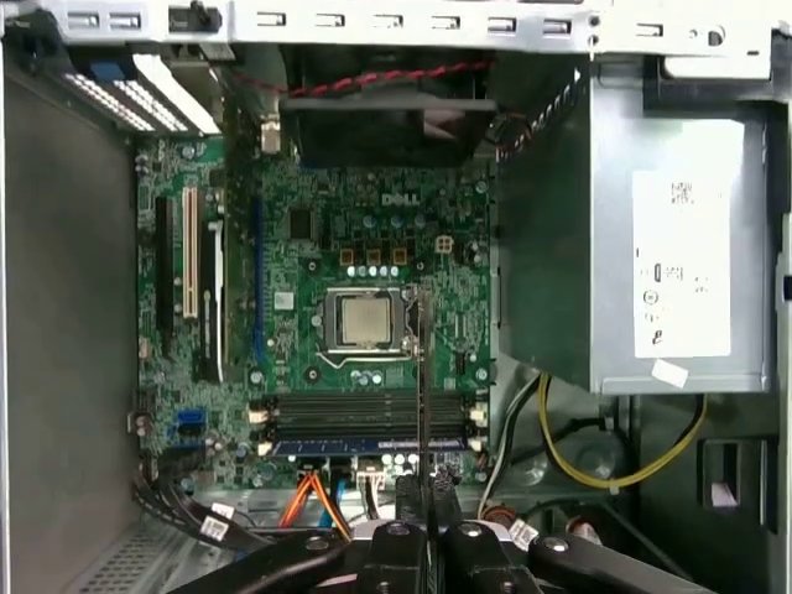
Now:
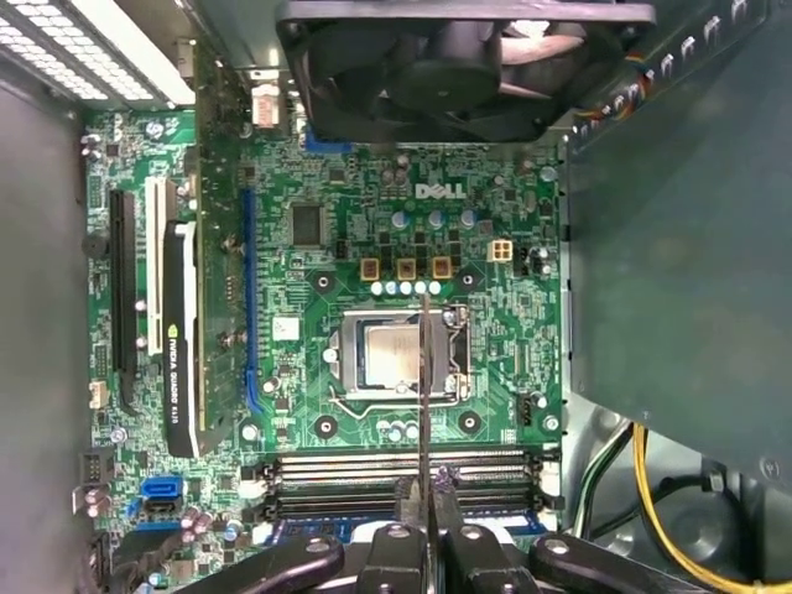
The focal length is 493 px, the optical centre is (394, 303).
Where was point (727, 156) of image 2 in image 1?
[563, 184]
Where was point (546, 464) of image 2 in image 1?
[477, 404]
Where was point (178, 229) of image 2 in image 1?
[210, 226]
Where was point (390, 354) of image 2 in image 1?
[361, 320]
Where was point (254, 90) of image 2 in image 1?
[262, 126]
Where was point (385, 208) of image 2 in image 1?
[358, 212]
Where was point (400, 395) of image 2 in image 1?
[368, 351]
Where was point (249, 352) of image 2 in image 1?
[257, 316]
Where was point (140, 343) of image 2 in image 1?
[176, 309]
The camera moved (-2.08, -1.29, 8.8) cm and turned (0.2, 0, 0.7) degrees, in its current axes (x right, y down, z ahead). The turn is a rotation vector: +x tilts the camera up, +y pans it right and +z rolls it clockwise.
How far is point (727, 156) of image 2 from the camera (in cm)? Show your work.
Same point in image 1: (563, 184)
Lens distortion: small
Without the rotation = (563, 184) rotated by (-0.2, 0, -0.7) degrees = (561, 184)
Disparity in x = 561 − 727 = -166 px
Pixels from centre = 561 − 394 = 167 px
Depth = (focal length × move right − pixels from centre × move ahead) / disparity = (493 × (-2.08) − 167 × 8.8) / (-166) = (-1025.44 − 1469.6) / (-166) = -2495.04 / (-166) = 15.0 cm
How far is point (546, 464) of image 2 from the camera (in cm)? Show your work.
Same point in image 1: (477, 404)
Lens distortion: small
Without the rotation = (477, 404) rotated by (-0.2, 0, -0.7) degrees = (478, 405)
Disparity in x = 478 − 546 = -68 px
Pixels from centre = 478 − 394 = 84 px
Depth = (focal length × move right − pixels from centre × move ahead) / disparity = (493 × (-2.08) − 84 × 8.8) / (-68) = (-1025.44 − 739.2) / (-68) = -1764.64 / (-68) = 26.0 cm
